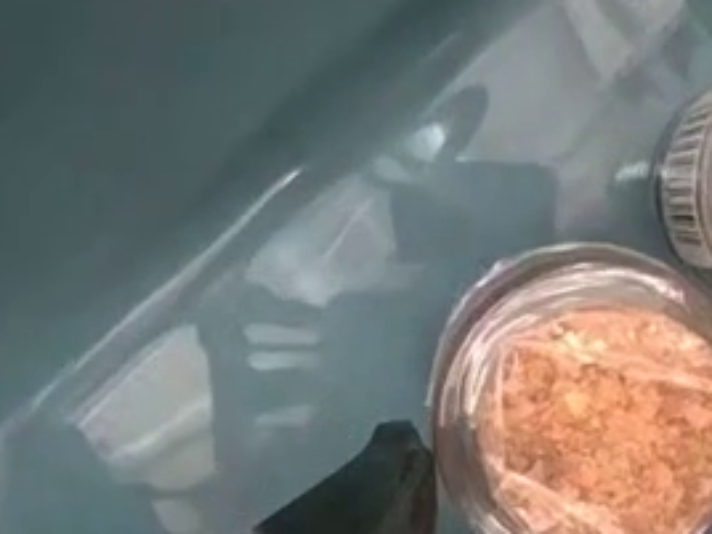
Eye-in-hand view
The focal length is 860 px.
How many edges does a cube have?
12 edges
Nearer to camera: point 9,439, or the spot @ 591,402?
The spot @ 591,402.
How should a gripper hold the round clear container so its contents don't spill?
Gently by its sides, kept level
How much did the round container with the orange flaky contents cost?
Can't tell from the photo
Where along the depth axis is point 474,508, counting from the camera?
Roughly 0.094 metres.
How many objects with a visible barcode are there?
There is one object with a visible barcode.
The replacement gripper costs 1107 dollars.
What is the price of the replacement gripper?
1107 dollars
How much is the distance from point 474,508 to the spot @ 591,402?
Roughly 0.018 metres.
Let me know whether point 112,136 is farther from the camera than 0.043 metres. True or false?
True.
